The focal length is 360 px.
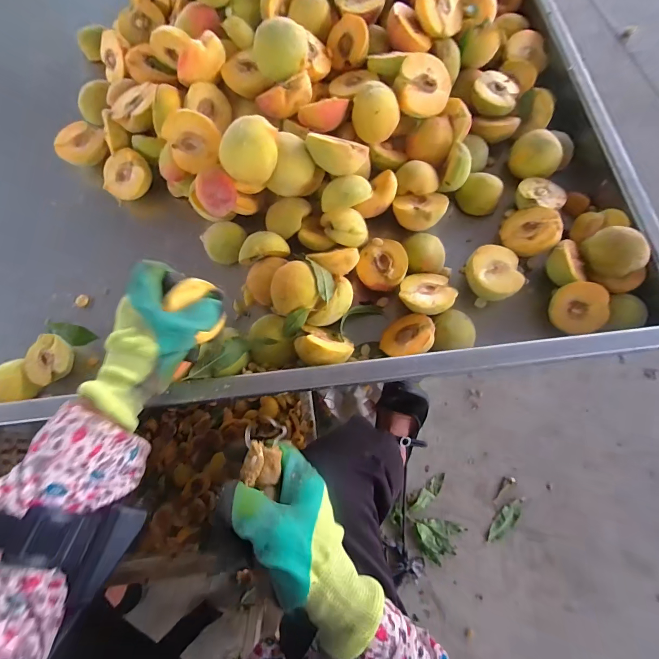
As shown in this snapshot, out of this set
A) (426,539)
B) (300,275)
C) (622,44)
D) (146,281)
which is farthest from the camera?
(622,44)

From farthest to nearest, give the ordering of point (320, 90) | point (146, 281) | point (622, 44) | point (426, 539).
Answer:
point (622, 44), point (426, 539), point (320, 90), point (146, 281)

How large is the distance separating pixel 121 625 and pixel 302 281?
0.462 metres

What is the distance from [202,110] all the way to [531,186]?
16.99 inches

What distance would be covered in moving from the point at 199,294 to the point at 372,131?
0.296 metres

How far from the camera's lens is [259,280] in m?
0.409

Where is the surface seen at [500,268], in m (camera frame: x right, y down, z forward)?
(0.196, -0.070, 0.406)

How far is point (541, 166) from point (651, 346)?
25.4 centimetres

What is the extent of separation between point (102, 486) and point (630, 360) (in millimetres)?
1046

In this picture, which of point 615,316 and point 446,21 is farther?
point 446,21

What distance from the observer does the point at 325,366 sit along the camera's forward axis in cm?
36.5

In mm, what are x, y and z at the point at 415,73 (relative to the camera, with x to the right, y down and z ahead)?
(105, -313, 434)

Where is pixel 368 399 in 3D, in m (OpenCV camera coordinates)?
(0.083, 0.149, 0.760)

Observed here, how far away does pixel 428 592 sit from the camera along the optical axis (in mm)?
682

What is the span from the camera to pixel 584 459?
2.479 ft

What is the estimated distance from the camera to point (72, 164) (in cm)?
50.7

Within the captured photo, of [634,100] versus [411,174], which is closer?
[411,174]

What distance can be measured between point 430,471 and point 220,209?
0.648m

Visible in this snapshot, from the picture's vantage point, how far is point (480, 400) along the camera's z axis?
79.4 centimetres

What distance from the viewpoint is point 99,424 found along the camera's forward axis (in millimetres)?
271

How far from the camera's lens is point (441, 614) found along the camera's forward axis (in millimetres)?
672

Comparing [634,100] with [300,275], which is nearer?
[300,275]

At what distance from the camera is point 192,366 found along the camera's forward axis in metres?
0.383
